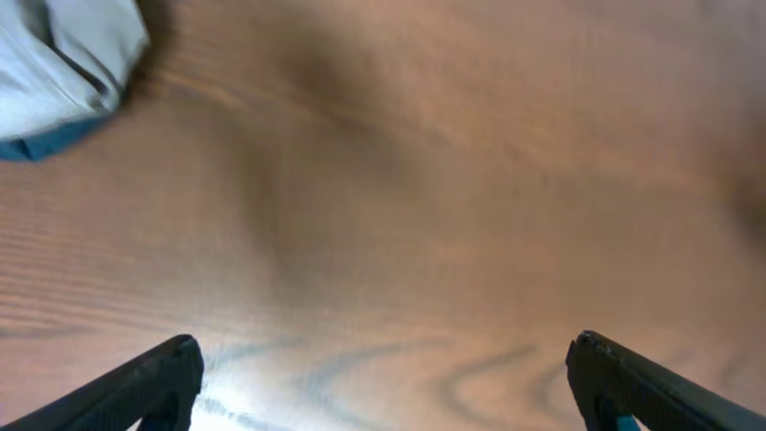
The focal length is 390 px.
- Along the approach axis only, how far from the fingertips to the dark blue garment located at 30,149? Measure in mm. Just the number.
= 162
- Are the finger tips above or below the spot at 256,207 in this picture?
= below
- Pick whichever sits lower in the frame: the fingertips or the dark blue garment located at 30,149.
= the fingertips
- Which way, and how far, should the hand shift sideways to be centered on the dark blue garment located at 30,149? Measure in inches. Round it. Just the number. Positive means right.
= -9
